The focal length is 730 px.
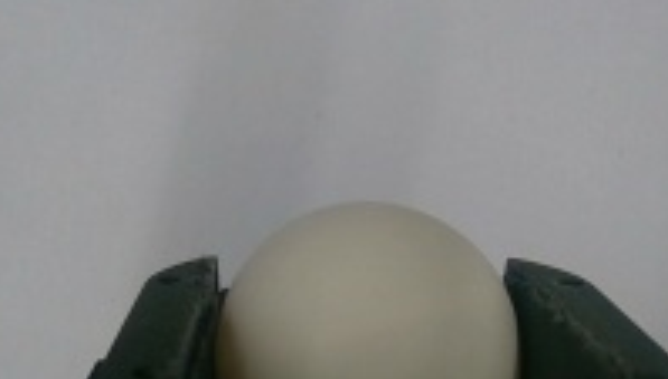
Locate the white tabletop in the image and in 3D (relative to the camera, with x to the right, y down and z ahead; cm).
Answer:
[461, 55], at (5.5, -5.7, 32.7)

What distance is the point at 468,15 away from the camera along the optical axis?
330mm

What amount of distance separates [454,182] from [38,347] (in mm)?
214

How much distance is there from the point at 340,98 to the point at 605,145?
114 mm

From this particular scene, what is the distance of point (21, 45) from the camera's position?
15.28 inches

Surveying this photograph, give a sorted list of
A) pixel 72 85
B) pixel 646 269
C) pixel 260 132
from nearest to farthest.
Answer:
pixel 646 269, pixel 260 132, pixel 72 85

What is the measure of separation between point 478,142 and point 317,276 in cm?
24.4

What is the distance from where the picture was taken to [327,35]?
1.130 feet

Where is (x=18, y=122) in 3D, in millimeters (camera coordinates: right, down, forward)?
(-165, -35, 378)

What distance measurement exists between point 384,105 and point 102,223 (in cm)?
14.7

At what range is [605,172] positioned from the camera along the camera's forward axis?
300 mm

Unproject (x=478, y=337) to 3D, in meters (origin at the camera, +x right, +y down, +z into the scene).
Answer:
(0.016, 0.016, 0.080)

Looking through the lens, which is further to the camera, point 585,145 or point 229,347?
point 585,145

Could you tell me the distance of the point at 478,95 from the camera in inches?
12.61

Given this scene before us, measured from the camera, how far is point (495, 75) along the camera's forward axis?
32.1 centimetres

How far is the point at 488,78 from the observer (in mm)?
321

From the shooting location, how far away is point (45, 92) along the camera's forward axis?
37.8 centimetres

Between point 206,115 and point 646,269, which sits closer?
point 646,269
